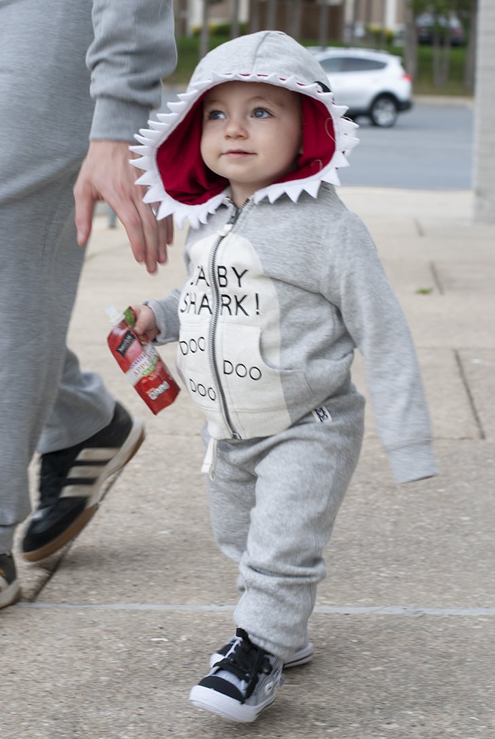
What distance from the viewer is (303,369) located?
240 cm

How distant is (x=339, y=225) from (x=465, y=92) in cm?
4177

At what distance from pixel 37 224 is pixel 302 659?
119cm

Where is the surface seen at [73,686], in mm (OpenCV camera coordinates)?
(-380, 690, 2606)

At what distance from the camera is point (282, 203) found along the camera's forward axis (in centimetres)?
245

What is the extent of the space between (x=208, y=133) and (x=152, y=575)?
1304 millimetres

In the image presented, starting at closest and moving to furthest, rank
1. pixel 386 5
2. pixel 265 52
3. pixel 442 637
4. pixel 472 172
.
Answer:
pixel 265 52, pixel 442 637, pixel 472 172, pixel 386 5

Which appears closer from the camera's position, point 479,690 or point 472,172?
point 479,690

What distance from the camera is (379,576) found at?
3.21 meters

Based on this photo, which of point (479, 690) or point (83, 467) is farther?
point (83, 467)

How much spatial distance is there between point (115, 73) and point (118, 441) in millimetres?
1174

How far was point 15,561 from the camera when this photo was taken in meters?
3.32

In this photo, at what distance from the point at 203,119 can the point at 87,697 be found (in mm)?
1259

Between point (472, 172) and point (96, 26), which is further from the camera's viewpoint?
point (472, 172)

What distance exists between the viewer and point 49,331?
292 centimetres

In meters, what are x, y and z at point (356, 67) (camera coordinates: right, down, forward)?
(2.53, -7.02, 27.76)

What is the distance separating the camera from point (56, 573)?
3267 millimetres

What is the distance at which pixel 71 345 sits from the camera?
5.91 meters

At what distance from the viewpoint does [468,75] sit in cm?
4392

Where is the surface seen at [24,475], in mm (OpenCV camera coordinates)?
(-544, 258, 2916)

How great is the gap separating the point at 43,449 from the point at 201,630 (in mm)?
733

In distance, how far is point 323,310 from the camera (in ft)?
7.89

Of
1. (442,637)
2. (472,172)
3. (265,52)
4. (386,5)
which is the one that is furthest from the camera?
(386,5)
